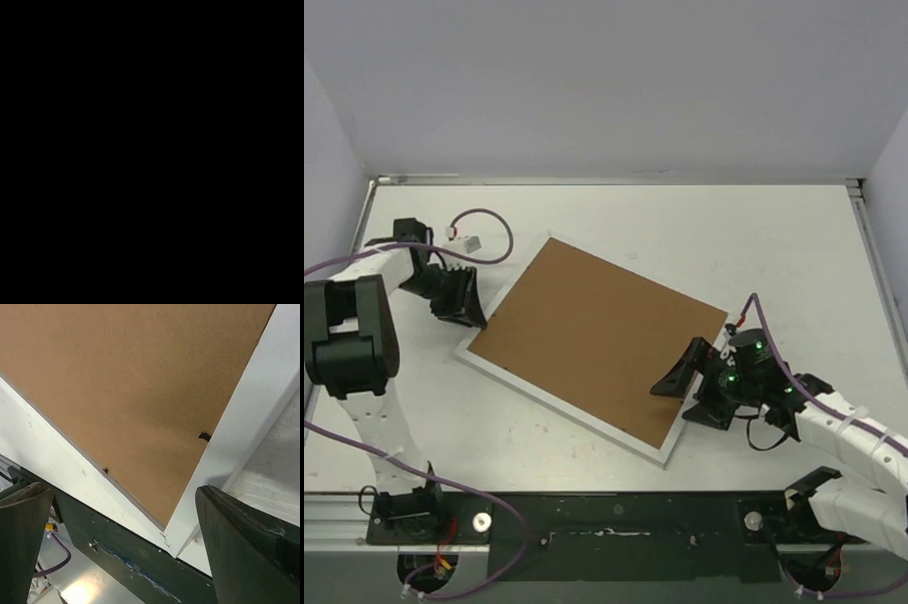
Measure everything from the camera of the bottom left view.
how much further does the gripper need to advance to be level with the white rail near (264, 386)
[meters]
roughly 0.007 meters

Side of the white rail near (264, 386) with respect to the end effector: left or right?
right

